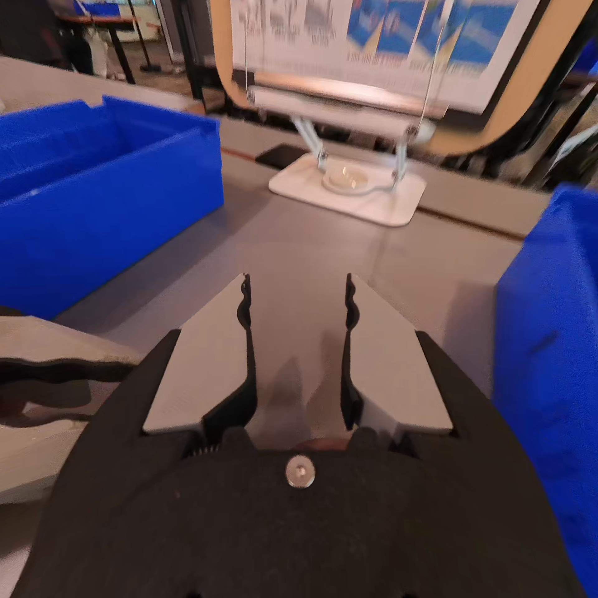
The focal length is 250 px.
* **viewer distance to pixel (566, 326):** 13.2 cm
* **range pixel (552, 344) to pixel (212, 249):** 30.5 cm
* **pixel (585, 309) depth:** 12.3 cm
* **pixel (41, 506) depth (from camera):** 14.6 cm
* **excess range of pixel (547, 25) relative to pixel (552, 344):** 3.5 cm
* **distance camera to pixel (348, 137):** 245.4 cm
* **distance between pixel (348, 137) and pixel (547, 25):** 268.9 cm
